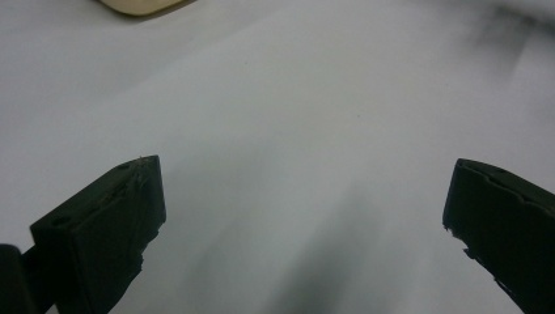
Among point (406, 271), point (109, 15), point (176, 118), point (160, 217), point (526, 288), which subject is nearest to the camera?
point (526, 288)

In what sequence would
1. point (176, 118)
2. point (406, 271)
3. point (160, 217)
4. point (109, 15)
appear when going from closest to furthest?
1. point (160, 217)
2. point (406, 271)
3. point (176, 118)
4. point (109, 15)

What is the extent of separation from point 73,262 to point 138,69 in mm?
144

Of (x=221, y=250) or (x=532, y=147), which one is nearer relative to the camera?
(x=221, y=250)

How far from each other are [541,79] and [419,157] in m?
0.18

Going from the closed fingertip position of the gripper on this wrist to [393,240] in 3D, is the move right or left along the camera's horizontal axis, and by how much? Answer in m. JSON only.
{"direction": "right", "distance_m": 0.047}

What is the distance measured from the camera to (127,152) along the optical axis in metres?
0.14

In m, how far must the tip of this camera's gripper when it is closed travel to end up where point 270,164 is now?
0.04

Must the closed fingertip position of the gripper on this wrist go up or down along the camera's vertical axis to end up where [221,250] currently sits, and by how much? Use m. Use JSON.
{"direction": "down", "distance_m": 0.034}

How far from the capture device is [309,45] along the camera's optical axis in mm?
216

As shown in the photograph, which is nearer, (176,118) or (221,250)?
(221,250)

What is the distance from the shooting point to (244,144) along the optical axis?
15.4 cm

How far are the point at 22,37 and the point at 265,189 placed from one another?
0.563ft

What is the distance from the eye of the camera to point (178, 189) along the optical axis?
13.3cm

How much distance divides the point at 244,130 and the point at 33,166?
9.9cm

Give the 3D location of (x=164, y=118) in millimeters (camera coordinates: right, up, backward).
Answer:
(-61, 21, -154)

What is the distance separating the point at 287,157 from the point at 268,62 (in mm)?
79

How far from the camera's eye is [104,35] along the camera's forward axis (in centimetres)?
18.1

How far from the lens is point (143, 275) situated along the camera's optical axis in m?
0.11

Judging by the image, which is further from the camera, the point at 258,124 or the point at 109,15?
the point at 109,15

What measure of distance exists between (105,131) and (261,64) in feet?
0.34

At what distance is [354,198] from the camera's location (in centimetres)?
14.8

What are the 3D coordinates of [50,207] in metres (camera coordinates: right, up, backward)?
(-0.094, -0.021, -0.118)

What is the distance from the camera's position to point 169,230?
4.80 inches

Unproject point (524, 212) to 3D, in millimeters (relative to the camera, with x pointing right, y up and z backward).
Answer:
(56, -13, -64)

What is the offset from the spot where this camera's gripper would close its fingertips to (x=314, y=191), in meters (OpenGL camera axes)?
(0.009, -0.011, -0.034)

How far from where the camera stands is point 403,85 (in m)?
0.21
